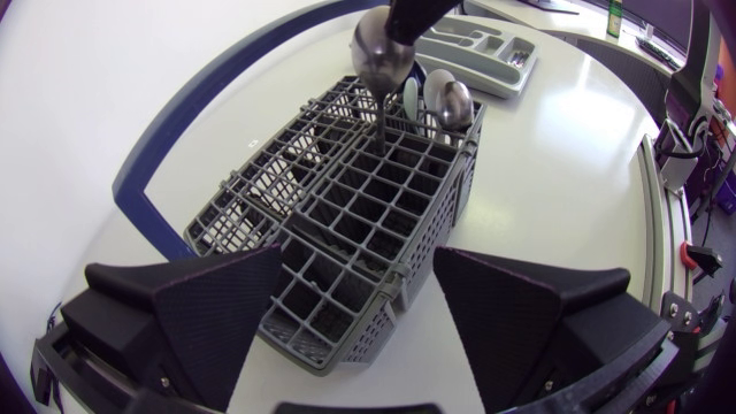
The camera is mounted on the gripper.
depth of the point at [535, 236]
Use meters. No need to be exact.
approximately 0.22 m

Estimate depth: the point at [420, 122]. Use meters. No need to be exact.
approximately 0.19 m

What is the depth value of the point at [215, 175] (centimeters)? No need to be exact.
approximately 40 cm

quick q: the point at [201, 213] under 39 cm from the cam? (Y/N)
Y

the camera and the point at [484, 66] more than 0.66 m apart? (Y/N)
N

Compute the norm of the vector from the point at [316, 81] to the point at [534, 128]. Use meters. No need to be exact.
approximately 0.44 m

